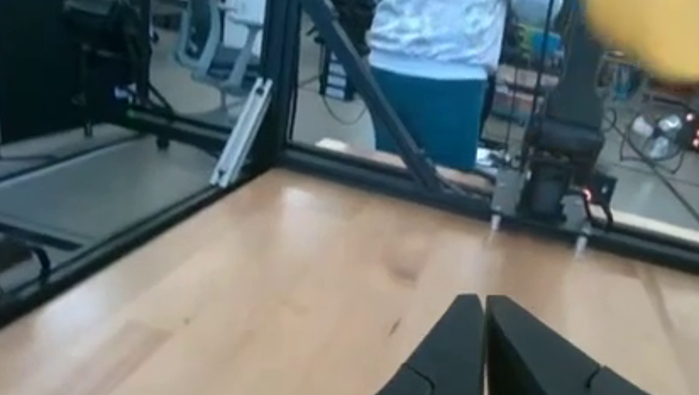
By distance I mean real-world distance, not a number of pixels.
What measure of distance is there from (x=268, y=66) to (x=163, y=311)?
38.2cm

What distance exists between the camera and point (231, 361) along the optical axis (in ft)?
1.212

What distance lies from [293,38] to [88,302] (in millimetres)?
414

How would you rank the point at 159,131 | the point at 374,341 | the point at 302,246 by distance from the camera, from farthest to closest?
the point at 159,131 → the point at 302,246 → the point at 374,341

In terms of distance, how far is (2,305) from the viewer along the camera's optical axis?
1.249 ft

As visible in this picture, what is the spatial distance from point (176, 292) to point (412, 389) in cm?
40.8

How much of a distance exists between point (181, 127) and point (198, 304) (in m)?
0.444

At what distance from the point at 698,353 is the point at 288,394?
37.6 cm

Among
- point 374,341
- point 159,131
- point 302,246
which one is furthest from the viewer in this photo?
point 159,131

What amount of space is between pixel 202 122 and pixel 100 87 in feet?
0.496

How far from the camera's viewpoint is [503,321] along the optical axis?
86mm

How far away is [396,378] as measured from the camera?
0.220ft

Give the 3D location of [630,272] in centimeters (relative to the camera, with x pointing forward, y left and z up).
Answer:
(62.3, -34.0, -8.9)

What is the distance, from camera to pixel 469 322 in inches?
3.36

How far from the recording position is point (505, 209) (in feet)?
2.214

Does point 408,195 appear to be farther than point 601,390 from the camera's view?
Yes

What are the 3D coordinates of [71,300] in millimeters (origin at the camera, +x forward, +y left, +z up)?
(414, 195, -74)

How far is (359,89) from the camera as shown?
693 millimetres

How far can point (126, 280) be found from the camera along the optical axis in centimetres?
45.1

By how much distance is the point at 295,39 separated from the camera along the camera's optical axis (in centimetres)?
70.8

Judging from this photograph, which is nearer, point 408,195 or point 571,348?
point 571,348

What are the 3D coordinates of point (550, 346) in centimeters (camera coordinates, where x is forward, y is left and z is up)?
(7.6, -2.9, -2.2)

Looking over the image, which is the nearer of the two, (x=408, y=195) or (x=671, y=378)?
(x=671, y=378)
